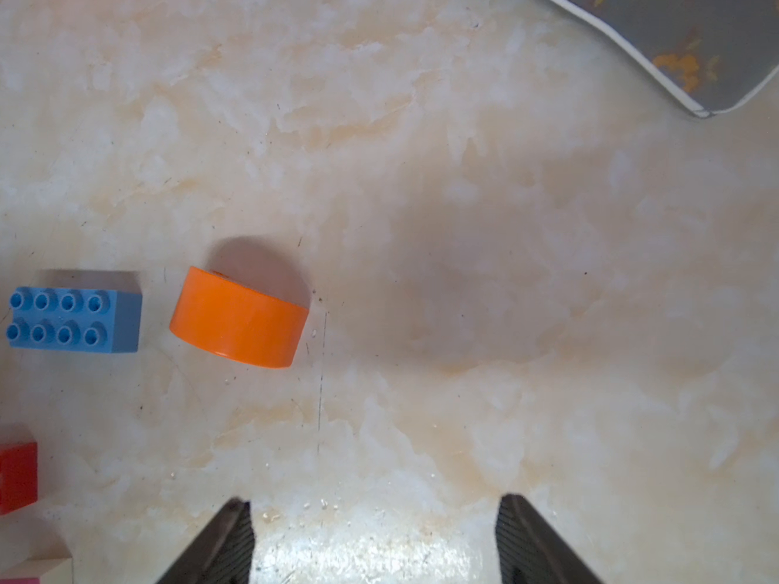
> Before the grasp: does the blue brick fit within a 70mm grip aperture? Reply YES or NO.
YES.
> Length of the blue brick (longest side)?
69mm.
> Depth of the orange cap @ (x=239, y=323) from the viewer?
185mm.
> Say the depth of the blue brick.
216mm.
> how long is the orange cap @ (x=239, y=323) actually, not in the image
61mm.
